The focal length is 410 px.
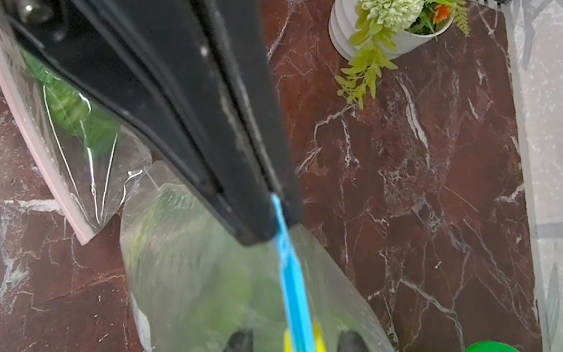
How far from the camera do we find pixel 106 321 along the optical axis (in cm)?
38.2

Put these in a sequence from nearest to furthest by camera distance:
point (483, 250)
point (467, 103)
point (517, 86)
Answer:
point (483, 250), point (467, 103), point (517, 86)

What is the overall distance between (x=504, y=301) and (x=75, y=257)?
0.497m

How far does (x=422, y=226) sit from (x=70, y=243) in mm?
388

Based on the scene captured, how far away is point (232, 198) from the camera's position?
7.7cm

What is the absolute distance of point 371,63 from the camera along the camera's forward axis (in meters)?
0.390

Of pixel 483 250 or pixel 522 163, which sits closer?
pixel 483 250

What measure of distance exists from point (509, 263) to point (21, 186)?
1.867ft

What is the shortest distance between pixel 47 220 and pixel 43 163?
0.059 metres

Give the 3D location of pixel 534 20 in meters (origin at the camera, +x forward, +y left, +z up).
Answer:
(0.630, -0.417, 0.239)

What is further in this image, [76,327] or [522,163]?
[522,163]

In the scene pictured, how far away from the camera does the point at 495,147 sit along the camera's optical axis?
0.578 m

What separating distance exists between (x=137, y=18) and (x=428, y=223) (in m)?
0.505

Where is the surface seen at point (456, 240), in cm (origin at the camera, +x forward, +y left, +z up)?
(52.4, -22.2, -7.3)

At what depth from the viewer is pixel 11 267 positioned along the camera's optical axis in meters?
0.364

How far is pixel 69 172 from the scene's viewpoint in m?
0.346

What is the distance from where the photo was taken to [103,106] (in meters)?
0.094

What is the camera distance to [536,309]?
1.794ft

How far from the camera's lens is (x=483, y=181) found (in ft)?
1.833

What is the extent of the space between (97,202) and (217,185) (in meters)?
0.318

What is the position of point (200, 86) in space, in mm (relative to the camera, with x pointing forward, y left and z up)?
(68, 14, 14)

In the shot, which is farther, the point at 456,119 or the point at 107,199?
the point at 456,119

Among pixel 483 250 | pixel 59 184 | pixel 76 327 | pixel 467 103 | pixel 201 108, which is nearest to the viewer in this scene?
pixel 201 108
